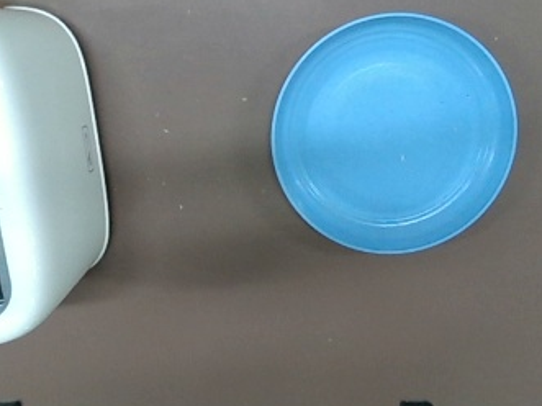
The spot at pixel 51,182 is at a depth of 16.7 in.
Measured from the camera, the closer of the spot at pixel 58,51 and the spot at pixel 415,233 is the spot at pixel 58,51.
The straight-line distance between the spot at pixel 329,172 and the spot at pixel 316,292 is 4.5 in.
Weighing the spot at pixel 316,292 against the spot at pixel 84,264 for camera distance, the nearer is the spot at pixel 84,264.
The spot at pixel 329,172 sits 21.3 in from the camera.
